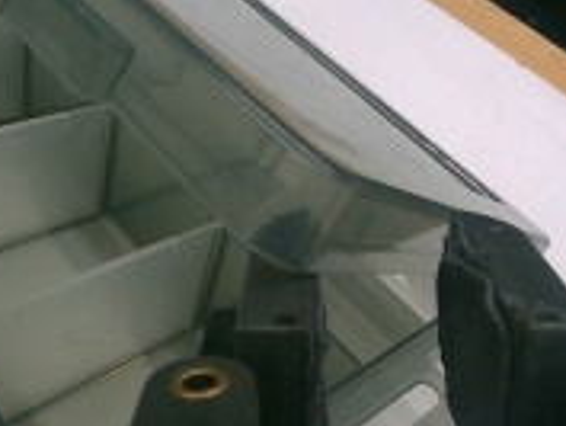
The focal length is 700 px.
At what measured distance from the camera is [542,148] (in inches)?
12.20

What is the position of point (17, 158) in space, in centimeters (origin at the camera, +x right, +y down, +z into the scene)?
(-6.6, -1.3, 17.7)

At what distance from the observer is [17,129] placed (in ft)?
0.56

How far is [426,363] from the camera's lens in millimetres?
156

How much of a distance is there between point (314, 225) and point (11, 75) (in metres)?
0.17

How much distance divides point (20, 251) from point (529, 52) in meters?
0.34

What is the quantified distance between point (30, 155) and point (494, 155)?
0.633 ft

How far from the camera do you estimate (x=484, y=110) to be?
1.049 ft

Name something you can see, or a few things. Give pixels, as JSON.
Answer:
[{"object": "lid", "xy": [174, 84]}]

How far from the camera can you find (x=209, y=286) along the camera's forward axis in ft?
0.59

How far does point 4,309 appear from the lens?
13.2cm

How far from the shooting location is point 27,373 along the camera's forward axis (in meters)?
0.15

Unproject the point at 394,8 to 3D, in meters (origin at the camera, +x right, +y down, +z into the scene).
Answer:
(0.061, -0.111, 0.377)

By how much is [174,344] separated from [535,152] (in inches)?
7.64

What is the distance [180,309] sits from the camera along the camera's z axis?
0.587 feet

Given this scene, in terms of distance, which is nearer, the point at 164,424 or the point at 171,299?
the point at 164,424
